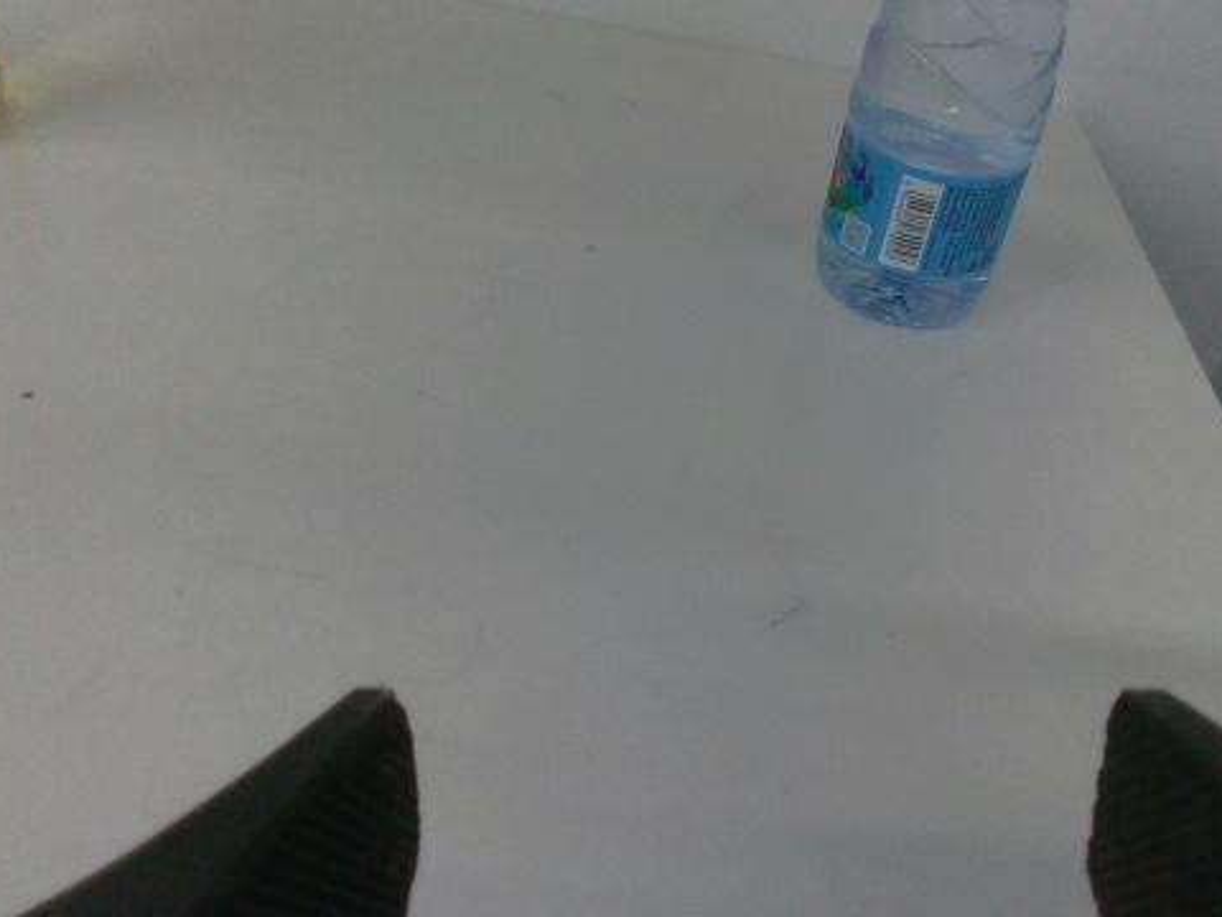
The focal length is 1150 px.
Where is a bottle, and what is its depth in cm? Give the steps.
Location: (961, 62)
Edges: (842, 128), (1025, 174)
Size in the image = √((1025 - 842)² + (174 - 128)²) = 189 px
Physical size ≈ 6.4 cm
Depth = focal length × physical size / size in the image = 1150 × 6.4 / 189 = 38.9 cm
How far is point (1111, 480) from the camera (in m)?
0.36
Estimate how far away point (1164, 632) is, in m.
0.31
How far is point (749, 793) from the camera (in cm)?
25.2
